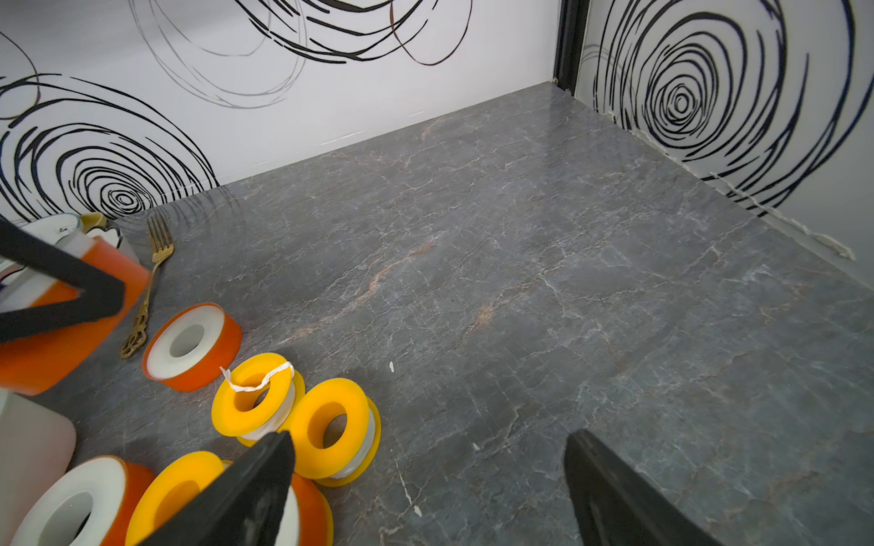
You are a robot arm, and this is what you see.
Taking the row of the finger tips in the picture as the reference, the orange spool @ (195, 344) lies above it.
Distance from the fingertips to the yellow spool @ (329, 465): 12.1 centimeters.
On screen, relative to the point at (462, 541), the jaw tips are higher.
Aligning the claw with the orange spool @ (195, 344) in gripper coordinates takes 21.8 centimeters left and 9.6 centimeters down.
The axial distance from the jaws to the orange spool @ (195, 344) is 16.2 centimeters.
